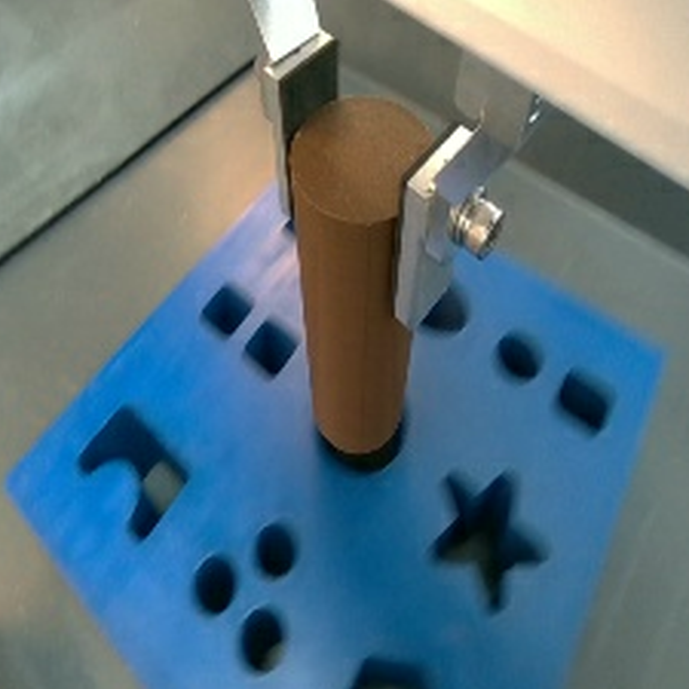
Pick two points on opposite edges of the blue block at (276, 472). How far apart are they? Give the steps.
Actual size ~ 24.7 cm
Edge pixels: (67, 412), (599, 567)
Size in pixels = sqrt((599 - 67)**2 + (567 - 412)**2) = 554 px
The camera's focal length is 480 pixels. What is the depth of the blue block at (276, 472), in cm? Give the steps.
Depth = focal length * actual size / size in pixels = 480 * 24.7 / 554 = 21.4 cm
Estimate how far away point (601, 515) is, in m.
0.200
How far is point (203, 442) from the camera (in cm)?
22.5
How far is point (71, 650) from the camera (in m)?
0.232
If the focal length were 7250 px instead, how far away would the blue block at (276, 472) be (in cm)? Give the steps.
Depth = focal length * actual size / size in pixels = 7250 * 24.7 / 554 = 323.2 cm
